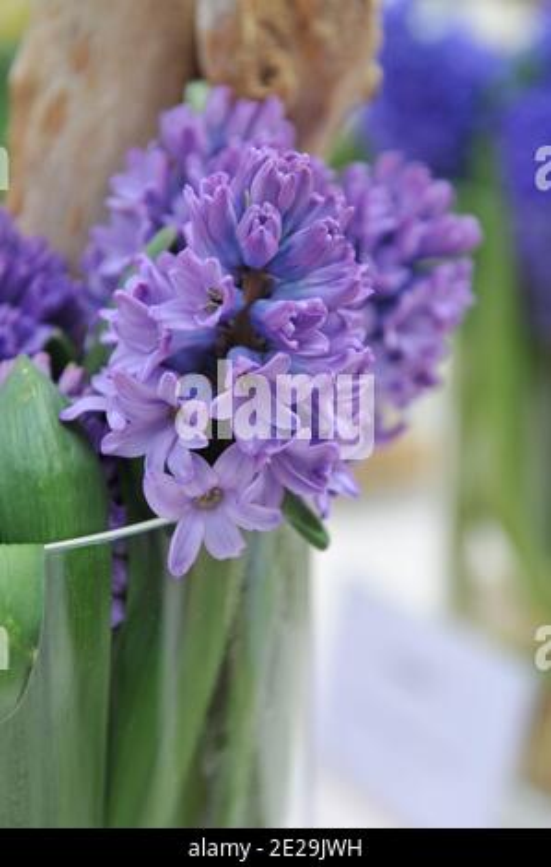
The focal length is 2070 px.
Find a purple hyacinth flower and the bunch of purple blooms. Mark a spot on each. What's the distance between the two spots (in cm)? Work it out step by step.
Purple hyacinth flower: pixel (410, 275), depth ≈ 81.2 cm
Bunch of purple blooms: pixel (264, 314), depth ≈ 66.3 cm
Offset in the image plane ≈ 6.1 cm
Depth offset = 81.2 − 66.3 = 14.9 cm
Total distance = √(offset in the image plane² + depth offset²) = √(6.1² + 14.9²) = 16.1 cm
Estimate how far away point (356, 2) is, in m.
0.831
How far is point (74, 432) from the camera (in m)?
0.702
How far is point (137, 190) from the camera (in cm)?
77.5
